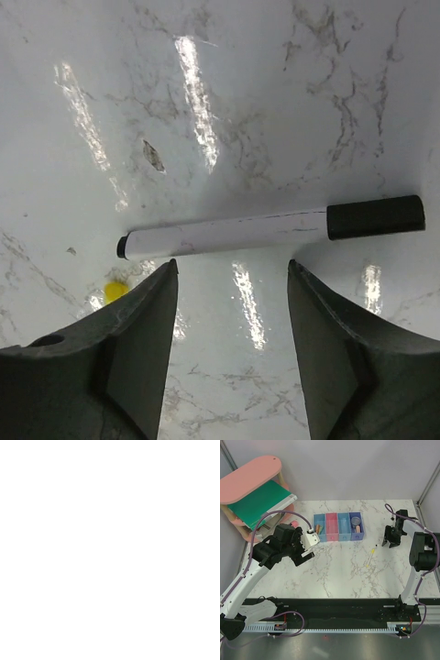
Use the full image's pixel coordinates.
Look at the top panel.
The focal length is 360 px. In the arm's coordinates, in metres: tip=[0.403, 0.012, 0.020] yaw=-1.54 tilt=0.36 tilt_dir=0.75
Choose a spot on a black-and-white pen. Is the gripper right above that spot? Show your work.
Black-and-white pen: at (271, 230)
Where the gripper would land: (236, 259)
Offset right in the image ≈ 0.015 m
Offset up in the image ≈ 0.021 m
Image right, in the arm's axes = (cos(yaw), sin(yaw)) = (cos(-1.54), sin(-1.54)) = (0.031, -1.000)
Image up, in the arm's axes = (-sin(yaw), cos(yaw)) = (1.000, 0.031)
Move = offset right × image right + offset up × image up = 0.015 × (0.031, -1.000) + 0.021 × (1.000, 0.031) = (0.021, -0.014) m
Target = tip + move = (0.403, 0.012) + (0.021, -0.014) = (0.424, -0.002) m
Distance to move = √(0.021² + (-0.014)²) = 0.025 m
Lined up (within 0.02 m)? 0.025 ≥ 0.02, so no
